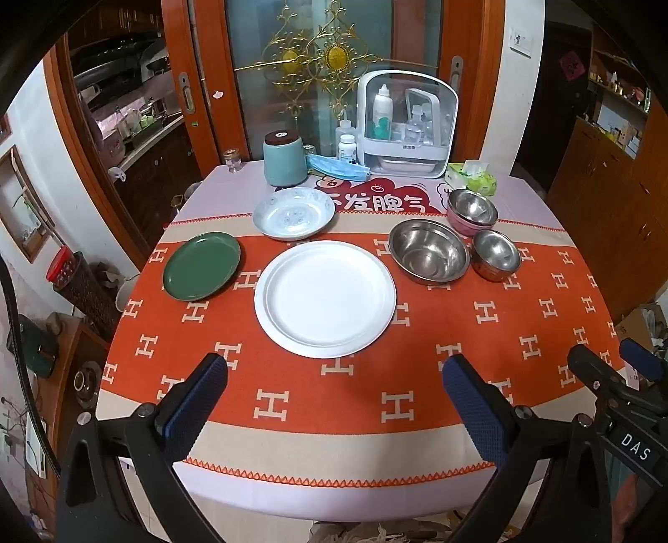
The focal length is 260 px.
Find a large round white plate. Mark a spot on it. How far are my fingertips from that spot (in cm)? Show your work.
Where the fingertips would meet: at (332, 349), depth ≈ 13.1 cm
Large round white plate: at (325, 299), depth ≈ 42.1 cm
Forward = object depth − fingertip depth = 42.1 − 13.1 = 29.0 cm
Right of the fingertips ≈ -1.1 cm
Down from the fingertips ≈ -0.7 cm
Distance = √(forward² + right² + down²) = √(29.0² + (-1.1)² + (-0.7)²) = 29.0 cm
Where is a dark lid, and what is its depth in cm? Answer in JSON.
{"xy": [281, 138], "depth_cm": 55.2}
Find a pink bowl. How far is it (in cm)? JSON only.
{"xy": [471, 211], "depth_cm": 51.0}
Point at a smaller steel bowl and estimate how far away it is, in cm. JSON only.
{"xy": [496, 256], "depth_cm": 43.6}
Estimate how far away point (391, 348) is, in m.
0.370
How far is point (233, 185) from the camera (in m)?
0.668
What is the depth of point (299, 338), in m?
0.373
